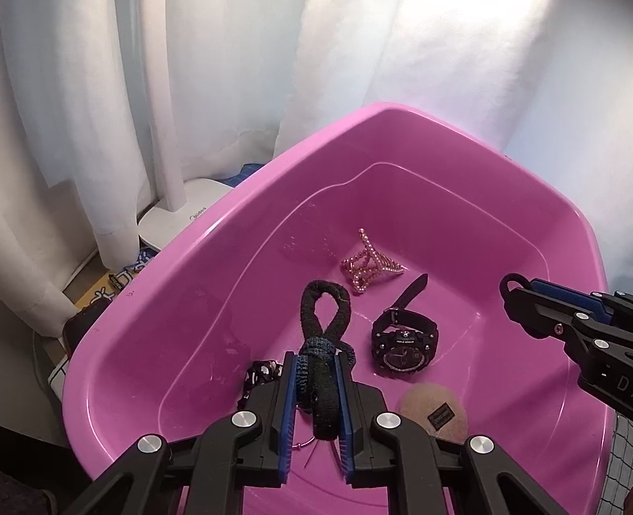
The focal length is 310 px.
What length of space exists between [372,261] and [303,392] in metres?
0.251

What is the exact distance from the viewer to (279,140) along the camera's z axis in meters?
0.365

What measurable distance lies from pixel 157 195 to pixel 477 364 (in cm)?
45.2

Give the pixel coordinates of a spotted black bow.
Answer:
(263, 375)

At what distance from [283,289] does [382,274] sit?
0.159 m

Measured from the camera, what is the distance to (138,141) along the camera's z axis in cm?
29.7

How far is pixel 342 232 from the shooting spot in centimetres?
32.1

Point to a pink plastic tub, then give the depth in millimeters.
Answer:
(196,260), 133 millimeters

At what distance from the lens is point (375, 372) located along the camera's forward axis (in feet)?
0.946

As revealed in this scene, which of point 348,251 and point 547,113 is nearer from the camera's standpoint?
point 547,113

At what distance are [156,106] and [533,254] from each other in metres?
0.425

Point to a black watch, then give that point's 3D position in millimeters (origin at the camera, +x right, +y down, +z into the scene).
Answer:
(405, 340), at (80, 73, 258)

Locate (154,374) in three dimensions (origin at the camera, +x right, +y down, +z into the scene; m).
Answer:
(-0.081, 0.056, 0.128)

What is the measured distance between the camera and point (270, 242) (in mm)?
197

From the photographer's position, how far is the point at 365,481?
0.199 ft

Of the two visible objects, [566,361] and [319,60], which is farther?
[319,60]

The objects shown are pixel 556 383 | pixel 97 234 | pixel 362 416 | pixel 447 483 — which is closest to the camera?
pixel 447 483

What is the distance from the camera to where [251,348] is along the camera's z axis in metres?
0.238

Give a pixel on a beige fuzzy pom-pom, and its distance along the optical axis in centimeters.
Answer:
[435, 414], 22.7 centimeters

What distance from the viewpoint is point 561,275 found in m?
0.224

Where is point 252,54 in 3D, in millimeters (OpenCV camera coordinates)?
(-79, -260, 321)

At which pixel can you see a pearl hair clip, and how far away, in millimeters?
(368, 263), 348 millimeters
